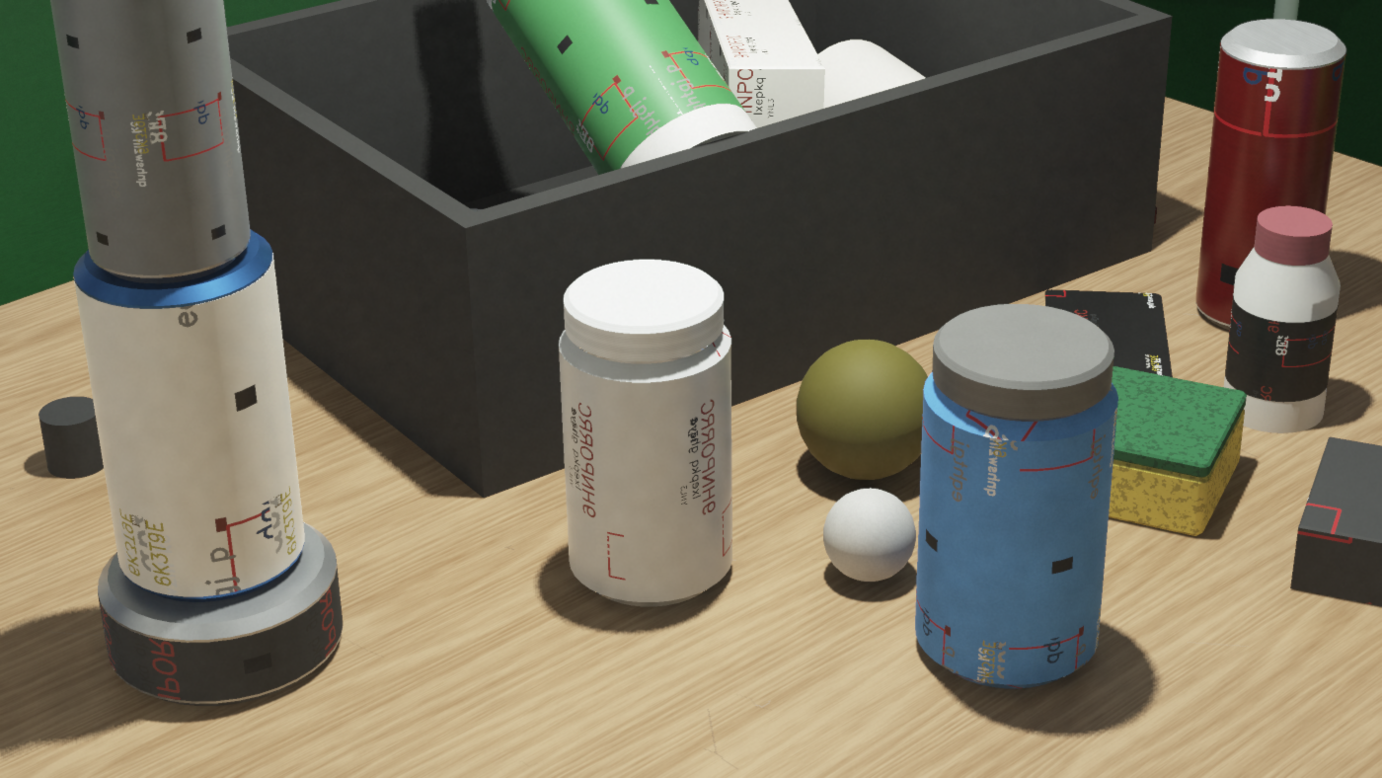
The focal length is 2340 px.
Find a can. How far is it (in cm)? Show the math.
Position in the image: (1266, 142)
Edge pixels: (1209, 169), (1328, 181)
Size in pixels = √((1328 − 1209)² + (181 − 169)²) = 120 px
Real size ≈ 5.2 cm
Depth = focal length × real size ÷ size in pixels = 2340 × 5.2 ÷ 120 = 101.4 cm
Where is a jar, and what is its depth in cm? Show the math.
Position in the image: (647, 431)
Edge pixels: (644, 260), (647, 606)
Size in pixels = √((647 − 644)² + (606 − 260)²) = 346 px
Real size ≈ 12.8 cm
Depth = focal length × real size ÷ size in pixels = 2340 × 12.8 ÷ 346 = 86.6 cm
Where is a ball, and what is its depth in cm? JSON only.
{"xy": [863, 409], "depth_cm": 91.7}
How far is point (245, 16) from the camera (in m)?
3.724
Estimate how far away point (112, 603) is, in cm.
82.2
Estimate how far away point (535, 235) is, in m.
0.908
